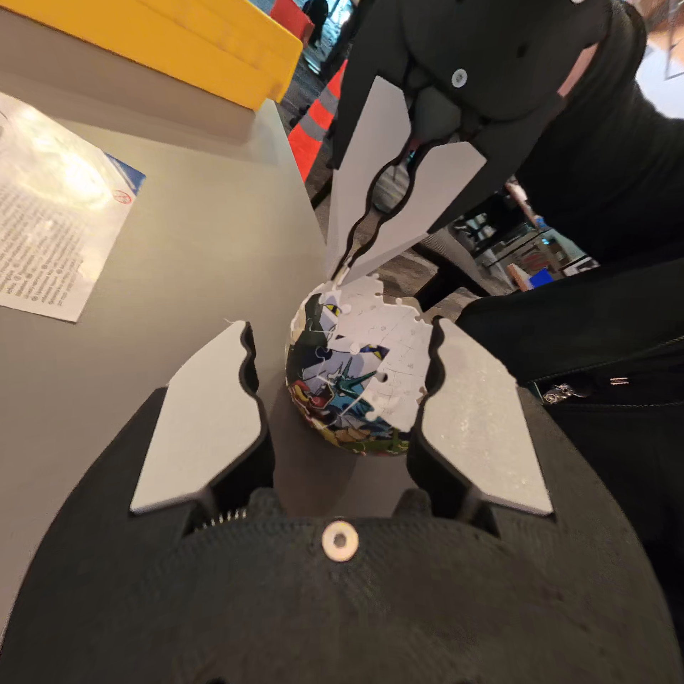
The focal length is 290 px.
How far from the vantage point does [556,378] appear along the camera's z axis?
29.5 cm

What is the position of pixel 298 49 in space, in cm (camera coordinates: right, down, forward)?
(-5.4, -36.1, 35.4)

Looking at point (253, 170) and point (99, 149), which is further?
point (253, 170)

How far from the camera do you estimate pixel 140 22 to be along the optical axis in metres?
0.264

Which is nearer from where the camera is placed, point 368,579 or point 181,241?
point 368,579

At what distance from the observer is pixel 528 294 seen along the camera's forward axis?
0.370 m

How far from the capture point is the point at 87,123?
22.2 cm

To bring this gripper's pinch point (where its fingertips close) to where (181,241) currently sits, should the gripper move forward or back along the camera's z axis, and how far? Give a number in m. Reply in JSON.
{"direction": "forward", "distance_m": 0.084}

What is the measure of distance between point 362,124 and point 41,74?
26.7 centimetres

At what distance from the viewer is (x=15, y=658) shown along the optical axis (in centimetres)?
4.1

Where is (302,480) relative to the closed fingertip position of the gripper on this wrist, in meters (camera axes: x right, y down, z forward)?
(-0.028, 0.106, 0.056)

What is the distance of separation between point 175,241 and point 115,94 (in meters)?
0.161

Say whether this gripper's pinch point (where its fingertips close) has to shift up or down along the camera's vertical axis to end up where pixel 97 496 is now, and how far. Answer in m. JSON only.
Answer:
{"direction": "down", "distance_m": 0.042}

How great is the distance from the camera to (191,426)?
0.074 metres

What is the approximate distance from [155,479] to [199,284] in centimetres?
18.7

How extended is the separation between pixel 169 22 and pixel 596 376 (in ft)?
1.753

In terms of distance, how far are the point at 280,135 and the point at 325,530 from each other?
51.7 centimetres

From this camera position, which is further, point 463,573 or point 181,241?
point 181,241

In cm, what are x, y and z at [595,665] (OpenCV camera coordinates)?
(3.3, 4.2, 3.7)

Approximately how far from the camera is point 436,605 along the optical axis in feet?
0.138

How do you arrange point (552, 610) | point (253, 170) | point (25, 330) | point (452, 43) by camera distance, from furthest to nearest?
1. point (253, 170)
2. point (25, 330)
3. point (452, 43)
4. point (552, 610)

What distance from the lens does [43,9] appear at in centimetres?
22.9

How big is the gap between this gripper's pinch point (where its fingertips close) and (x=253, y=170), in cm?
29.3

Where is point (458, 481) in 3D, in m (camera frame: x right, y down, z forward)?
(0.025, 0.030, 0.062)

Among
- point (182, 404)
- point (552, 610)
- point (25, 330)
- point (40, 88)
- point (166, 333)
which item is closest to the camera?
point (552, 610)

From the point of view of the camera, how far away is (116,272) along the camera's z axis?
0.184 meters

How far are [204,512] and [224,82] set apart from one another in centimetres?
47.0
